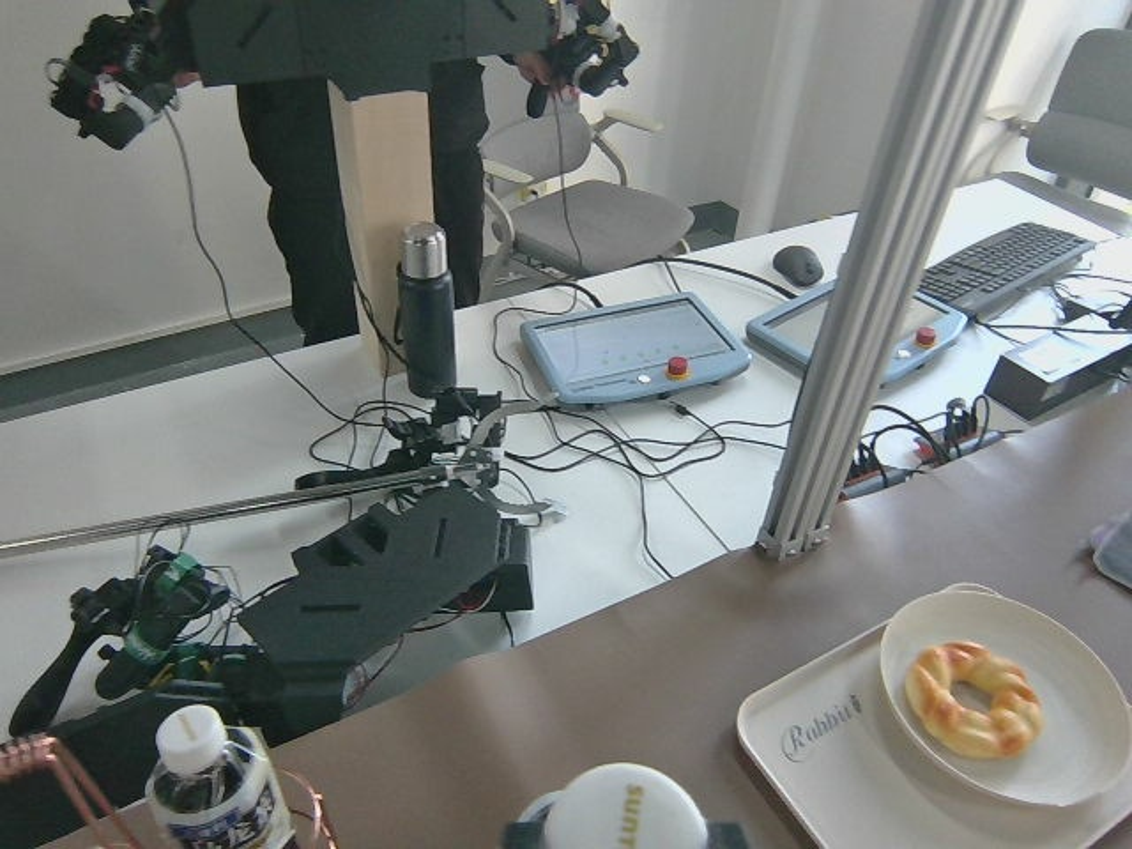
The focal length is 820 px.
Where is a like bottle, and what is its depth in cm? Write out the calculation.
Pixel: (221, 787)
Edges: (151, 776), (276, 776)
Size in pixels = 276 − 151 = 125 px
Physical size ≈ 6.5 cm
Depth = focal length × physical size / size in pixels = 820 × 6.5 / 125 = 42.6 cm
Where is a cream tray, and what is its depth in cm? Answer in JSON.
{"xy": [825, 734], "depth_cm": 67.4}
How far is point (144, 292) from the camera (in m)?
2.23
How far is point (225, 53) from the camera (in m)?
0.78
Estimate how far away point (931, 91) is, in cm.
52.5
